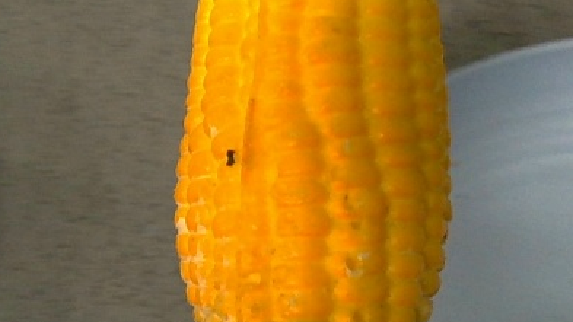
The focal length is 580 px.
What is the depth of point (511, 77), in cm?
20.5
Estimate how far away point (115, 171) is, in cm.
30.0
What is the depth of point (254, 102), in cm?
8.0
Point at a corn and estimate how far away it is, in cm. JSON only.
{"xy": [314, 210], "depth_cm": 7.6}
